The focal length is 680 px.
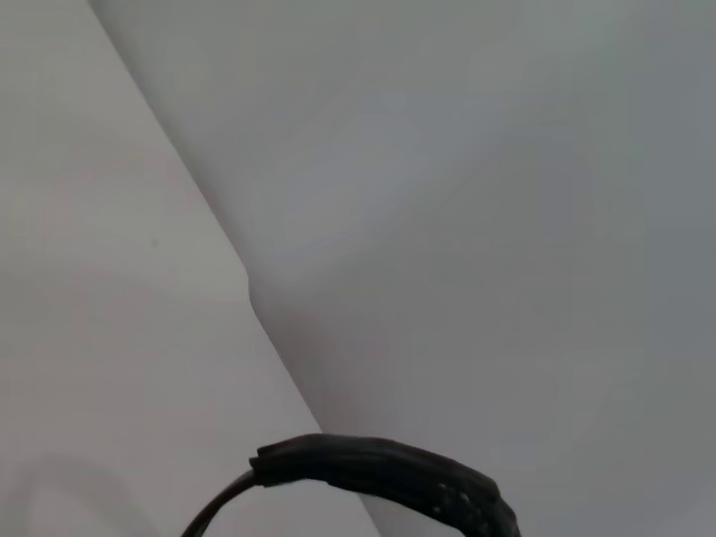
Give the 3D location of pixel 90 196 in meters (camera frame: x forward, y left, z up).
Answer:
(0.451, 0.182, 0.049)

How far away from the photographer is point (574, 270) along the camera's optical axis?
44.2cm

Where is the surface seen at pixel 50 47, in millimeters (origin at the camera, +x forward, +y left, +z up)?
(570, 262, 186)

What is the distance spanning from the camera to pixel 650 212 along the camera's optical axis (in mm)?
424

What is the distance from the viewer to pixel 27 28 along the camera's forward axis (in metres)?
0.561

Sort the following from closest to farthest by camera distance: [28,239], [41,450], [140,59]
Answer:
[41,450] → [28,239] → [140,59]

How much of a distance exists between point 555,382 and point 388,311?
0.131m

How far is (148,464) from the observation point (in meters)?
0.322

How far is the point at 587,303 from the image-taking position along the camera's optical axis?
436 mm

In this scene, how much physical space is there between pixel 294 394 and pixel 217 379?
0.078 m

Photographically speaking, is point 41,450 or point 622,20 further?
point 622,20

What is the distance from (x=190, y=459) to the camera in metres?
0.348

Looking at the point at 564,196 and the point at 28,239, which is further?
the point at 564,196

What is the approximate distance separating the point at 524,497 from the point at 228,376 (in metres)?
0.204

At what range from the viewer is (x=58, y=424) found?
29.8cm

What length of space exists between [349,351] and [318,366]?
0.096 ft

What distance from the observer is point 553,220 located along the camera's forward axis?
0.454 m
